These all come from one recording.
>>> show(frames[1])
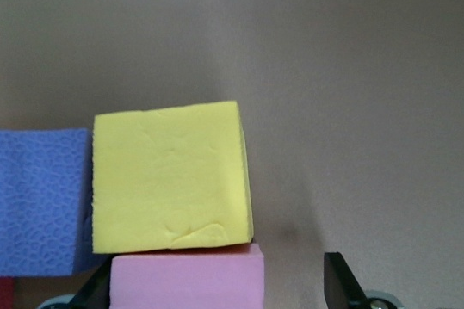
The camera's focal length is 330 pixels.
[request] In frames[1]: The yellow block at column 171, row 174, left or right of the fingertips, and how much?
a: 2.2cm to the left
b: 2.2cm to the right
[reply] a
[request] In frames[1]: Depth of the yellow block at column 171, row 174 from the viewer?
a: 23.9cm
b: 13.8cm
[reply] b
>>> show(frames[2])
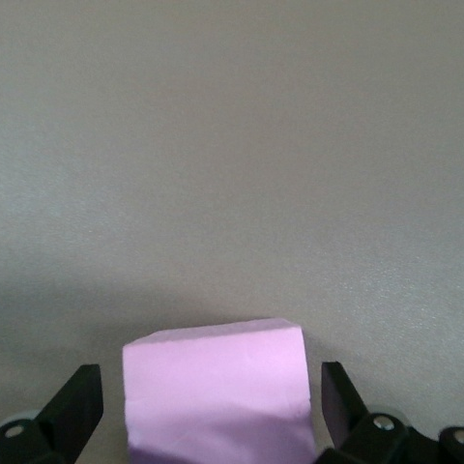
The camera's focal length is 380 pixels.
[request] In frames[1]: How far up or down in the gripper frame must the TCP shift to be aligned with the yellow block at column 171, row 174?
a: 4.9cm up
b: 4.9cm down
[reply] a
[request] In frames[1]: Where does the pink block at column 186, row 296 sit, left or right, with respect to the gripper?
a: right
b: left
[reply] b
